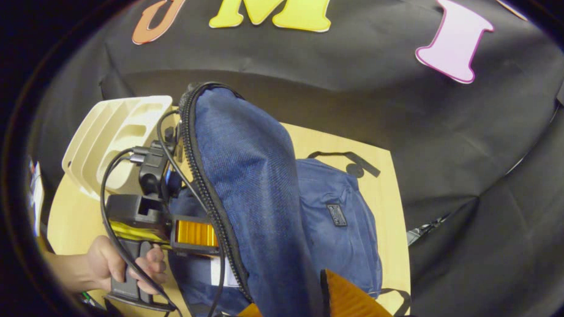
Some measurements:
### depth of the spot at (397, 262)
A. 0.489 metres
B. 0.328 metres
B. 0.328 metres

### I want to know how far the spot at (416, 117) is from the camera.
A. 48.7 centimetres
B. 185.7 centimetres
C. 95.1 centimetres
A. 48.7 centimetres

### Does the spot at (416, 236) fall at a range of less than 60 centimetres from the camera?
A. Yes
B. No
B. No

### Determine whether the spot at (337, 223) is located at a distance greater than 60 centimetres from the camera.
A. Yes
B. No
B. No

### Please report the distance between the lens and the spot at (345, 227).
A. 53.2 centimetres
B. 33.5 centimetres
B. 33.5 centimetres

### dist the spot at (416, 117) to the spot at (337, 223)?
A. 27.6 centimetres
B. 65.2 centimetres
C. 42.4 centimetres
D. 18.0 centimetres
C. 42.4 centimetres

